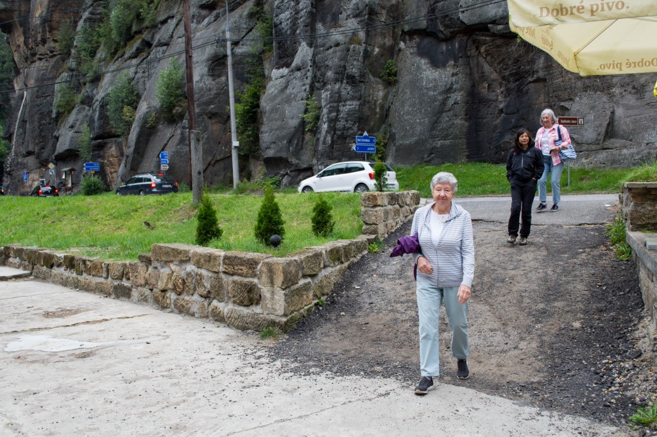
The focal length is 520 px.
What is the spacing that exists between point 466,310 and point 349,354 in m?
1.42

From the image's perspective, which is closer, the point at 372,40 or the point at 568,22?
the point at 568,22

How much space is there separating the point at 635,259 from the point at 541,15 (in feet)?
10.2

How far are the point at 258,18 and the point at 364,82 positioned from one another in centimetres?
996

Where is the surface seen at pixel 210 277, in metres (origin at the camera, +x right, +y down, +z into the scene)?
(-1.45, 0.73, 6.45)

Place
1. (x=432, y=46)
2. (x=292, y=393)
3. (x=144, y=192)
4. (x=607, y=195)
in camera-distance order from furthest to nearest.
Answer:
(x=144, y=192), (x=432, y=46), (x=607, y=195), (x=292, y=393)

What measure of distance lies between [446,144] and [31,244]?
16032 mm

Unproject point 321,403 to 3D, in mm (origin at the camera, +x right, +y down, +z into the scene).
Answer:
(-56, 1392, 3945)

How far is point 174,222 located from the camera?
1405cm

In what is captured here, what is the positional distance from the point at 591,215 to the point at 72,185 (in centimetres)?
4079

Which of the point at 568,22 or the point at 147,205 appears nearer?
the point at 568,22

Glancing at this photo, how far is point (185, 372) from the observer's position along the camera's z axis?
15.2ft

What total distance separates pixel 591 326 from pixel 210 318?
167 inches

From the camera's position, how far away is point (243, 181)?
27141mm

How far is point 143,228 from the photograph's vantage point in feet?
45.6

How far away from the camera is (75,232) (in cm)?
1414

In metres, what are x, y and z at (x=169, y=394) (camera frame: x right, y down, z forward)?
(-1.25, 1.38, 4.11)

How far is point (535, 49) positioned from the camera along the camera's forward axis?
66.5ft

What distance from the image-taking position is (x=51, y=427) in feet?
11.4

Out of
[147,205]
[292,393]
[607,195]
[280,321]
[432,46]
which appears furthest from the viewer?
[432,46]

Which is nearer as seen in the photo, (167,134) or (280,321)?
(280,321)

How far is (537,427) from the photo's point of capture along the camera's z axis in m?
3.46

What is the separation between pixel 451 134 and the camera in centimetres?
2192
